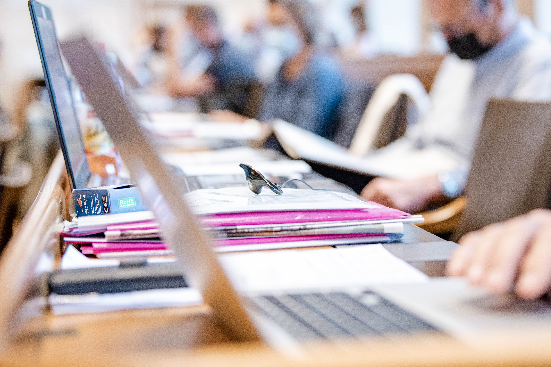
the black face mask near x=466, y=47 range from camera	1736 mm.
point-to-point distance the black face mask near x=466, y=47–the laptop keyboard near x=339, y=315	1288 mm.
